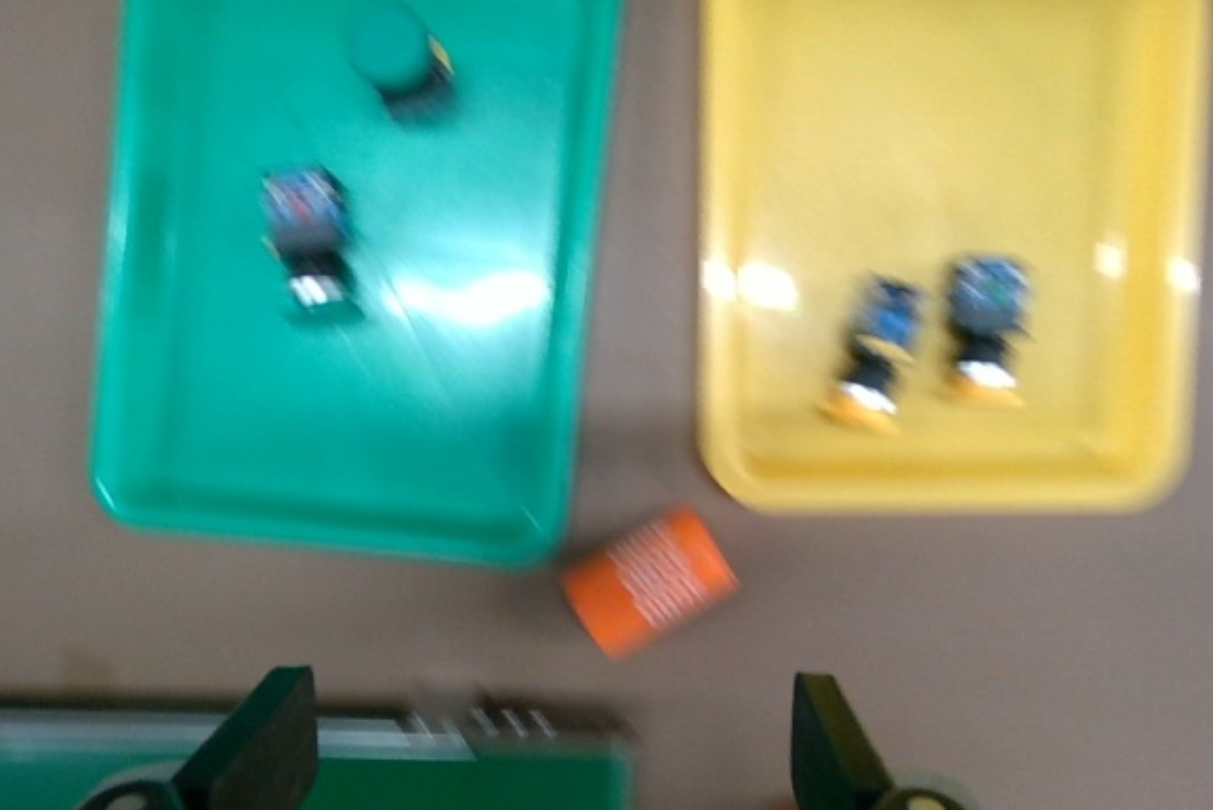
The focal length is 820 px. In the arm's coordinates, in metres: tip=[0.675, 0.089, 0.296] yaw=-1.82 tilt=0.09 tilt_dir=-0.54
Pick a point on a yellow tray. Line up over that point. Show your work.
Yellow tray: pixel (949, 72)
Going straight down, the gripper lands at: (578, 487)
Error right in the image ≈ 0.212 m
Error up in the image ≈ 0.229 m
Image right, in the arm's axes = (cos(yaw), sin(yaw)) = (cos(-1.82), sin(-1.82)) = (-0.247, -0.969)
Image up, in the arm's axes = (-sin(yaw), cos(yaw)) = (0.969, -0.247)
Move = error right × image right + error up × image up = 0.212 × (-0.247, -0.969) + 0.229 × (0.969, -0.247) = (0.170, -0.262) m
New position = tip + move = (0.675, 0.089) + (0.170, -0.262) = (0.845, -0.173) m
Length of the move = √(0.170² + (-0.262)²) = 0.312 m
Lined up before moving (within 0.02 m)? 0.312 ≥ 0.02, so no
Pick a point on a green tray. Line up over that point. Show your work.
Green tray: pixel (406, 430)
Going straight down, the gripper lands at: (578, 487)
Error right in the image ≈ -0.095 m
Error up in the image ≈ 0.035 m
Image right, in the arm's axes = (cos(yaw), sin(yaw)) = (cos(-1.82), sin(-1.82)) = (-0.247, -0.969)
Image up, in the arm's axes = (-sin(yaw), cos(yaw)) = (0.969, -0.247)
Move = error right × image right + error up × image up = -0.095 × (-0.247, -0.969) + 0.035 × (0.969, -0.247) = (0.057, 0.083) m
New position = tip + move = (0.675, 0.089) + (0.057, 0.083) = (0.732, 0.172) m
Length of the move = √(0.057² + 0.083²) = 0.101 m
Lined up before moving (within 0.02 m)? 0.101 ≥ 0.02, so no
